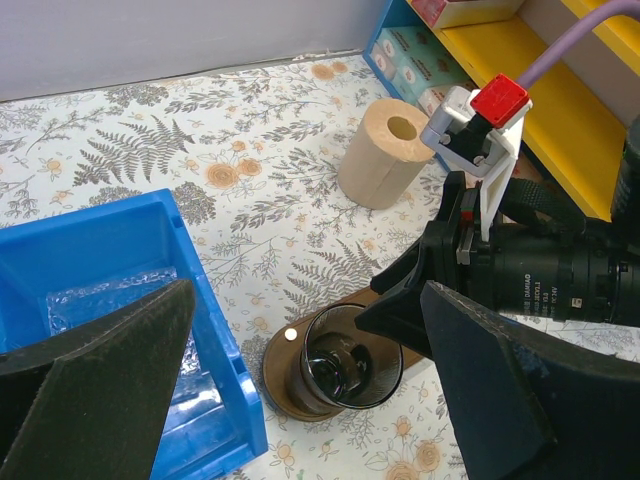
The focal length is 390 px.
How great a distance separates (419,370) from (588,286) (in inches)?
11.35

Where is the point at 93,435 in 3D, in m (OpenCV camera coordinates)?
(-0.046, 0.041, 0.082)

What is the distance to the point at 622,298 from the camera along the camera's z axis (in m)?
0.195

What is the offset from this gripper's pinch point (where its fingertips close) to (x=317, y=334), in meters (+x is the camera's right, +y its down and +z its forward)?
(0.006, 0.061, 0.193)

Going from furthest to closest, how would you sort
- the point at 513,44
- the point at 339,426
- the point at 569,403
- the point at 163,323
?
the point at 513,44, the point at 339,426, the point at 163,323, the point at 569,403

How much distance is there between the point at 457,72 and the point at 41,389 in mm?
730

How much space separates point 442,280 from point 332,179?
36.0 cm

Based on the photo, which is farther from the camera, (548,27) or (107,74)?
(548,27)

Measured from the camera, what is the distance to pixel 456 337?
0.382 ft

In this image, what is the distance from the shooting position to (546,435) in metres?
0.072

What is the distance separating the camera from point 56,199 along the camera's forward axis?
435 millimetres

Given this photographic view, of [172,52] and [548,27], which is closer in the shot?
[172,52]

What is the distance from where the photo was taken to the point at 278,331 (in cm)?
40.8

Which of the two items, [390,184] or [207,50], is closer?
[390,184]

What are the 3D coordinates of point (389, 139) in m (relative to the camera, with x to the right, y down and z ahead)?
(0.094, -0.126, 0.474)

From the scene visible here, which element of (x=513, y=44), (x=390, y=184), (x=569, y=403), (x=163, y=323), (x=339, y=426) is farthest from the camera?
(x=513, y=44)

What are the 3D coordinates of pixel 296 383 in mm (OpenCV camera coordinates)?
(-14, 123, 345)

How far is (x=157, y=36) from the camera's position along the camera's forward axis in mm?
534

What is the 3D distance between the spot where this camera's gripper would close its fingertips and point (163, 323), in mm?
53

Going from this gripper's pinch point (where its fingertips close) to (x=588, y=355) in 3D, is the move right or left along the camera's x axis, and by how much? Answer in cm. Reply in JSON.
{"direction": "right", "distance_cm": 5.8}

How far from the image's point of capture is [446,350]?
0.125 m

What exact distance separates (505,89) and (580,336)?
1.715ft

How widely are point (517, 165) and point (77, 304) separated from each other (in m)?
0.606

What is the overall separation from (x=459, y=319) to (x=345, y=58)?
693mm

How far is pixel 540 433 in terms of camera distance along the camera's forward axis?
74mm

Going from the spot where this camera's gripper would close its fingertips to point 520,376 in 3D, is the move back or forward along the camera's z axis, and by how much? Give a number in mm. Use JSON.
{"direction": "back", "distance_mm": 68}

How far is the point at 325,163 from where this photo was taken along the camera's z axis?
0.572m
